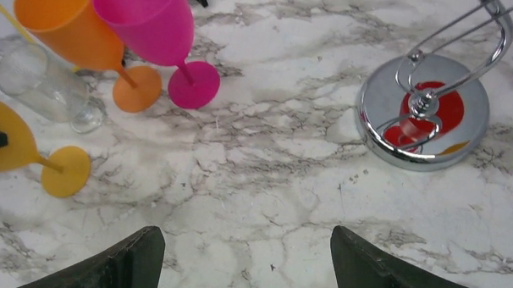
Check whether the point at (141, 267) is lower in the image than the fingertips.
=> yes
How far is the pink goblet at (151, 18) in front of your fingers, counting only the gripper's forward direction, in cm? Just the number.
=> 22.5
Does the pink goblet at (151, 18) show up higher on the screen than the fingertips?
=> yes
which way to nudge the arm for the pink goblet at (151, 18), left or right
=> left
